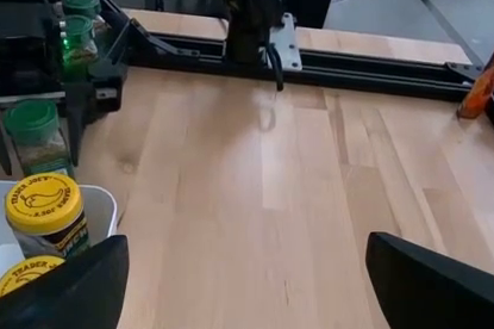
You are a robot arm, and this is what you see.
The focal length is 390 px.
If the camera rolled a half turn around its lens axis, which side of the image would the yellow-capped spice jar located at (44,199) be on, right or left?
right

Does dragging the small green-capped spice jar located at (31,119) leftward take it away from the middle of the image?
yes

For a person standing where the camera is and facing the same way, which hand, right or left, is farther from the small green-capped spice jar located at (31,119)?
right

